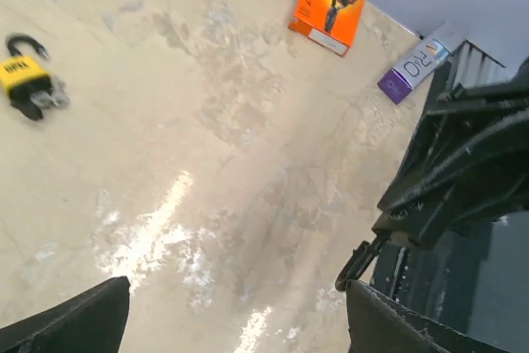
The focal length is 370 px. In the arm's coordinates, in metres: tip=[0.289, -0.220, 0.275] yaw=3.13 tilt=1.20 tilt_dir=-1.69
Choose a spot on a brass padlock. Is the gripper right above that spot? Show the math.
Brass padlock: at (33, 89)
Spot straight below the gripper: (177, 332)
Gap right in the image ≈ -0.172 m
Gap up in the image ≈ 0.242 m
Image right, in the arm's axes = (cos(yaw), sin(yaw)) = (cos(3.13), sin(3.13)) = (-1.000, 0.012)
Image up, in the arm's axes = (-sin(yaw), cos(yaw)) = (-0.012, -1.000)
Move = gap right × image right + gap up × image up = -0.172 × (-1.000, 0.012) + 0.242 × (-0.012, -1.000) = (0.169, -0.244) m
Goal = tip + move = (0.289, -0.220) + (0.169, -0.244) = (0.458, -0.464) m
Distance to move = √(0.169² + (-0.244)²) = 0.297 m
Lined up (within 0.02 m)? 0.297 ≥ 0.02, so no
